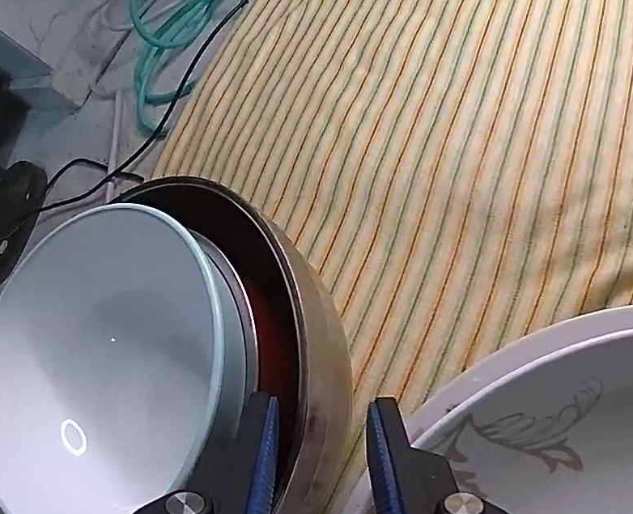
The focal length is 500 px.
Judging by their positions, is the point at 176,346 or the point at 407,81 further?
the point at 407,81

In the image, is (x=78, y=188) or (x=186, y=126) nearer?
(x=186, y=126)

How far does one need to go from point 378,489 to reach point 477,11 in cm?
22.7

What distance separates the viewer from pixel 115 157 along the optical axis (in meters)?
0.37

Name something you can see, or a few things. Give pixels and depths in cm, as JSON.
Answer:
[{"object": "striped towel", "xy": [556, 112], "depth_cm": 18.3}]

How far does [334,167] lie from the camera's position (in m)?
0.23

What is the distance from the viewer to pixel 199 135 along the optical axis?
28.0 centimetres

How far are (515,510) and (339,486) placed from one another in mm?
73

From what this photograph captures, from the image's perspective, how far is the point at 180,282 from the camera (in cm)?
14.5

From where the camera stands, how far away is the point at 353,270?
0.20 metres

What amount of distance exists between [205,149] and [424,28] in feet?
0.45

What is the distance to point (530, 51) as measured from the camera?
0.20 meters

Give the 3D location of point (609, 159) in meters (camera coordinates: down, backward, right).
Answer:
(-0.039, -0.166, 0.112)

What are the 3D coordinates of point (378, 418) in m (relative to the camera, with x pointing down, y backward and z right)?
(0.035, -0.105, 0.014)

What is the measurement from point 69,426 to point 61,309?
0.138 feet

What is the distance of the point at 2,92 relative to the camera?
1.674 feet

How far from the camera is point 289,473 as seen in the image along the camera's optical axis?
0.12 metres

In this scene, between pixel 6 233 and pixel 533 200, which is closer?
pixel 533 200
